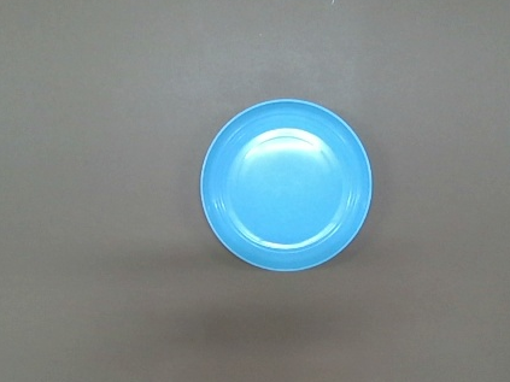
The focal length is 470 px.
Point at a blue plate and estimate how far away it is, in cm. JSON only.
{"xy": [285, 175], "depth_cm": 55.1}
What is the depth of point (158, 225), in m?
0.56
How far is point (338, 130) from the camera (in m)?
0.53
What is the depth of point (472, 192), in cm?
56.6
